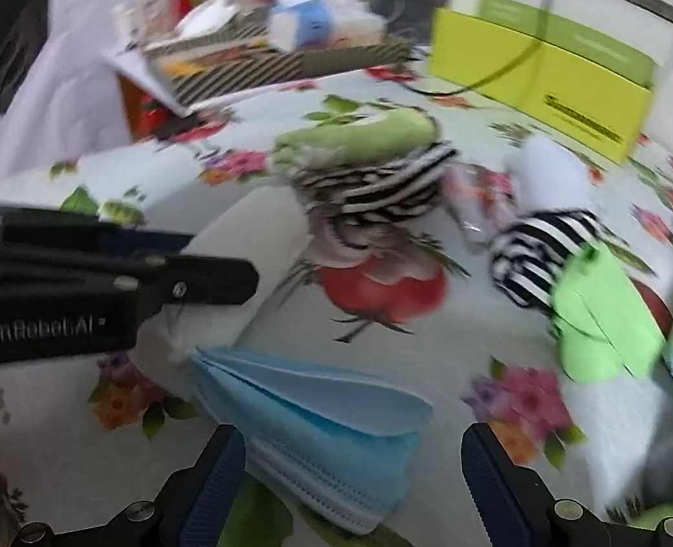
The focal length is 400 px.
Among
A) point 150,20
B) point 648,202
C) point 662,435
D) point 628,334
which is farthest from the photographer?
point 150,20

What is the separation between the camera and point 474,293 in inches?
7.78

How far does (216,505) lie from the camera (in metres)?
0.085

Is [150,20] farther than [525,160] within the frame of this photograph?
Yes

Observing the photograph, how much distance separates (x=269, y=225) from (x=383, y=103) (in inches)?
10.23

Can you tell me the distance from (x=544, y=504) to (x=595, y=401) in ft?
0.373

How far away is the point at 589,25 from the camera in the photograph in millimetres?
413

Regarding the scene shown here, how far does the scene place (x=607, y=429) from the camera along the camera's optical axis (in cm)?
14.3

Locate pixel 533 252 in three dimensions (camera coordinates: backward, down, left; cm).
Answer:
(-18.1, -1.3, -9.7)

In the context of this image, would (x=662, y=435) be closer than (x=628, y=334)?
Yes

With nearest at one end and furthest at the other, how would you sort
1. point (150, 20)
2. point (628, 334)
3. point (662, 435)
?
point (662, 435) < point (628, 334) < point (150, 20)

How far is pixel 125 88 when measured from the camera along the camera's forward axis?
0.849 metres

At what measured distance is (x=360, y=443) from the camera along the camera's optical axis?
0.125 m

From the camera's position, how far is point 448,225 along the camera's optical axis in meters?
0.237

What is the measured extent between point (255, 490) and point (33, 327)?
96 millimetres

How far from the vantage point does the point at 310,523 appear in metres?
0.120

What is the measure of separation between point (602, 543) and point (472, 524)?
0.077 m

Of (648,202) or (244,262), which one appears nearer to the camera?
(244,262)

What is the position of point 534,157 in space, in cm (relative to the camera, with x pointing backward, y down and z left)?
(-22.5, -7.8, -12.4)

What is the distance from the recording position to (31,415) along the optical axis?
140mm

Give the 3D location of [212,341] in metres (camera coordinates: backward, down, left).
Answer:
(-0.150, 0.026, 0.049)

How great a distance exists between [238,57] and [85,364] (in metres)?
0.493

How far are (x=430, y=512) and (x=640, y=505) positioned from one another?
0.103 meters
